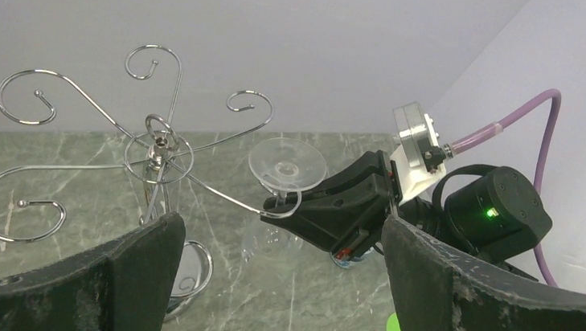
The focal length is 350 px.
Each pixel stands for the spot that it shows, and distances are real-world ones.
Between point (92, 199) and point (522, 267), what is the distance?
82.5cm

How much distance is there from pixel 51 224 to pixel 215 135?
33.6 cm

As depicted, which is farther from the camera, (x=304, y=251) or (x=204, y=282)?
(x=304, y=251)

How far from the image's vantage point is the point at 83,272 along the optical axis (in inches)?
3.20

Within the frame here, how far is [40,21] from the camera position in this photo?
481 millimetres

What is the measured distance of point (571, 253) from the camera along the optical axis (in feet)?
1.985

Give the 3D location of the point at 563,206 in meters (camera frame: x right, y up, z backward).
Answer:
(0.494, -0.076, -0.619)

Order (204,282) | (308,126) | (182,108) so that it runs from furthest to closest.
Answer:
1. (308,126)
2. (182,108)
3. (204,282)

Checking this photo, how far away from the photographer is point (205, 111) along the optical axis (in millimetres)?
704

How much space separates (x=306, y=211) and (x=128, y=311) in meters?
0.229

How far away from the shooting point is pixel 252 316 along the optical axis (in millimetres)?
556

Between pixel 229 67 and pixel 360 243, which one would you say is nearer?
pixel 360 243

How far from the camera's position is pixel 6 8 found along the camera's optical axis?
45.9 centimetres

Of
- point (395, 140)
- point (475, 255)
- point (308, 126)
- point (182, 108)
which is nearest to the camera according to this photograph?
point (475, 255)

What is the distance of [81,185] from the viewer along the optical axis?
58.9 cm

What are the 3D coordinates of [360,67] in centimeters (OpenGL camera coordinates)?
(13.8, 20.0, -71.2)

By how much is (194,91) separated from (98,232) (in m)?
0.296

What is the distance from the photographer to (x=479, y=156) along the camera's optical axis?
2.539ft

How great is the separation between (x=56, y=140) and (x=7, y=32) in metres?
0.198

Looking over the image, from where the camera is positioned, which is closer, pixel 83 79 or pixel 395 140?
pixel 83 79

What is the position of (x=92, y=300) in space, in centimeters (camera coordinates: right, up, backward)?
(-4.8, -3.2, -8.2)

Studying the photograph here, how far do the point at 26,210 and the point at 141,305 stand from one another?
1.859 ft

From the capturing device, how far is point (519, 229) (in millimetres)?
276
